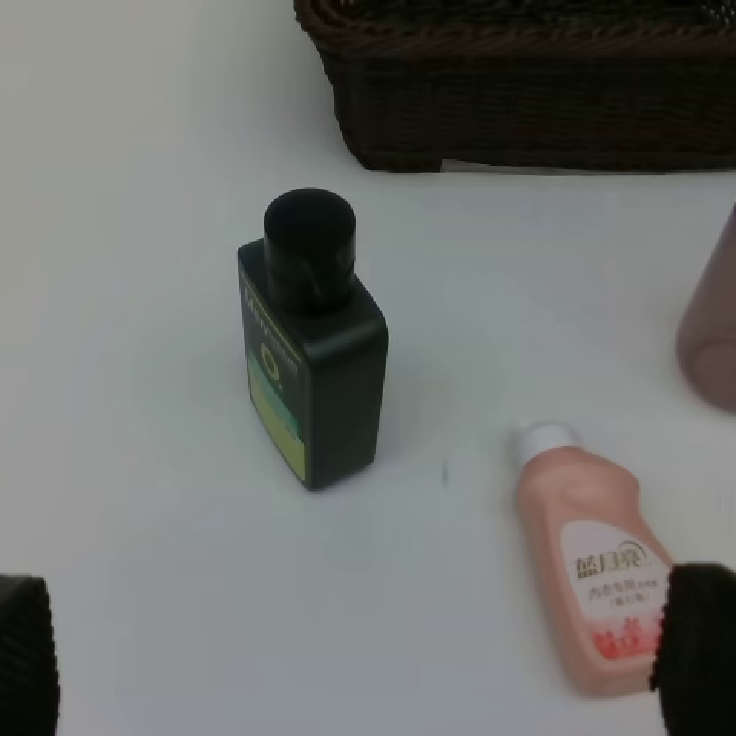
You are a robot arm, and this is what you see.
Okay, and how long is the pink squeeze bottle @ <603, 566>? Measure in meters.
Approximately 0.114 meters
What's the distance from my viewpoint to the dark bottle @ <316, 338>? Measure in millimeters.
Approximately 341 millimeters
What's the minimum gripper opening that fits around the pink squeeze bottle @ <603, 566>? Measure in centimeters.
Approximately 4.8 centimeters
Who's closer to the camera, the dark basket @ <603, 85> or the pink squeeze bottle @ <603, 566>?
The pink squeeze bottle
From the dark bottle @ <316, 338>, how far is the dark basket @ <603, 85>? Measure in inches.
Approximately 9.6 inches
